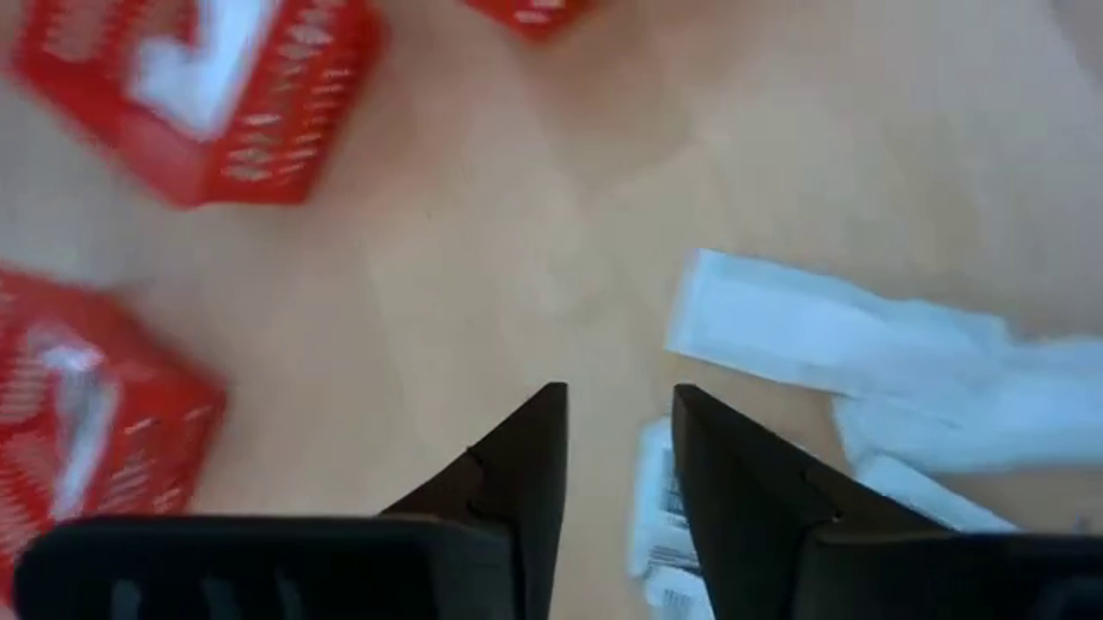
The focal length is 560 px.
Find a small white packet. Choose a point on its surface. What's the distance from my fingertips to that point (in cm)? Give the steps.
Where the fingertips would meet: pixel (607, 412), depth ≈ 11.0 cm
Small white packet: pixel (776, 321), depth ≈ 18.2 cm
Forward = object depth − fingertip depth = 18.2 − 11.0 = 7.2 cm
Right of the fingertips ≈ 6.2 cm
Down from the fingertips ≈ -1.7 cm
Total distance = √(forward² + right² + down²) = √(7.2² + 6.2² + (-1.7)²) = 9.7 cm
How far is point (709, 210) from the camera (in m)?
0.19
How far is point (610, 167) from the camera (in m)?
0.20
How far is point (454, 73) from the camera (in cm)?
22.6
